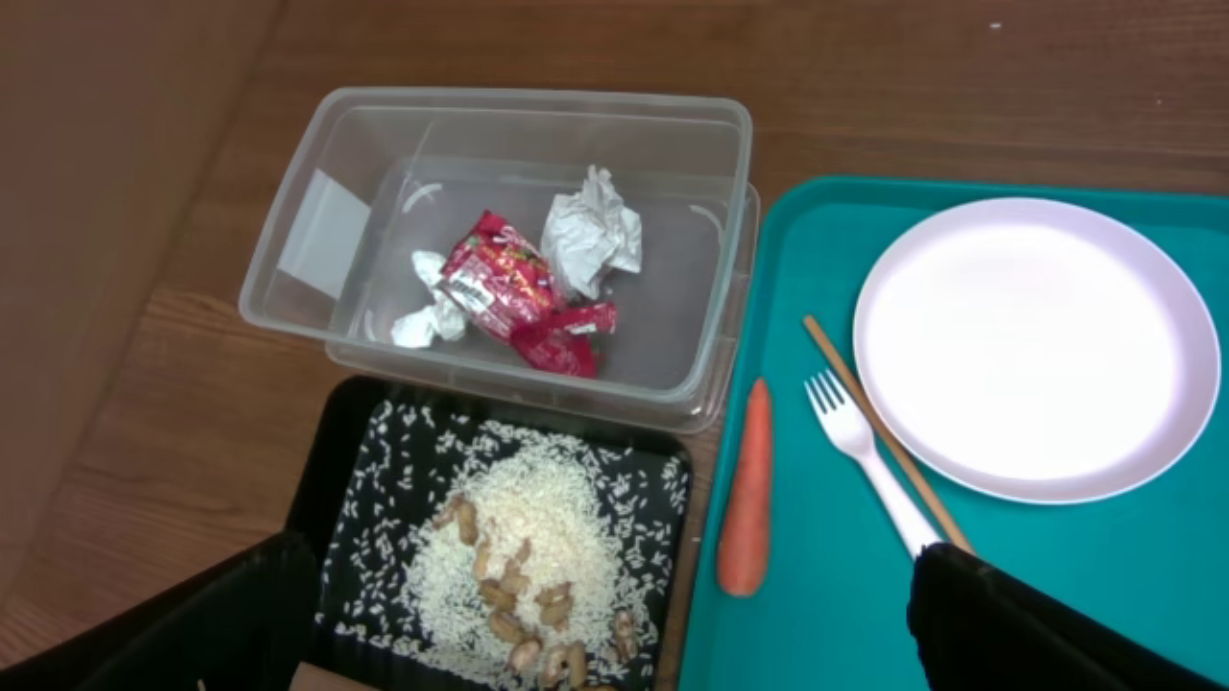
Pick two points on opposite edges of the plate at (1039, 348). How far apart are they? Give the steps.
True size ≈ 18.3 cm
Edge pixels: (1036, 200), (1036, 501)
Apparent size = 501 − 200 = 301 px
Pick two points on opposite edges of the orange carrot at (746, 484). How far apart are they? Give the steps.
True size ≈ 12.1 cm
Edge pixels: (742, 596), (751, 392)
Apparent size = √((751 − 742)² + (596 − 392)²) = 204 px
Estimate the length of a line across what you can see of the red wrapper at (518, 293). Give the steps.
True size ≈ 12.2 cm
Edge pixels: (457, 245), (597, 356)
Apparent size = √((597 − 457)² + (356 − 245)²) = 179 px
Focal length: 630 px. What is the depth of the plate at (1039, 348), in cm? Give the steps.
Distance from the camera = focal length × true size / apparent size = 630 × 18.3 / 301 = 38.3 cm
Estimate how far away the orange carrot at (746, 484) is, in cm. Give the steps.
Distance from the camera = focal length × true size / apparent size = 630 × 12.1 / 204 = 37.4 cm
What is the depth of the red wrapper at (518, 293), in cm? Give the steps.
Distance from the camera = focal length × true size / apparent size = 630 × 12.2 / 179 = 42.9 cm
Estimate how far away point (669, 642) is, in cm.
37.7
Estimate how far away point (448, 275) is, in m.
0.424
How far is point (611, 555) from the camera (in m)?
0.400
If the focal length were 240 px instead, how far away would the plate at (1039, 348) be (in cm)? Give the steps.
Distance from the camera = focal length × true size / apparent size = 240 × 18.3 / 301 = 14.6 cm
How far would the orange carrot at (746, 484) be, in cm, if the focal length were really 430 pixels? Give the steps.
Distance from the camera = focal length × true size / apparent size = 430 × 12.1 / 204 = 25.5 cm
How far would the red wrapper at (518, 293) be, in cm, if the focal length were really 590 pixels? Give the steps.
Distance from the camera = focal length × true size / apparent size = 590 × 12.2 / 179 = 40.2 cm
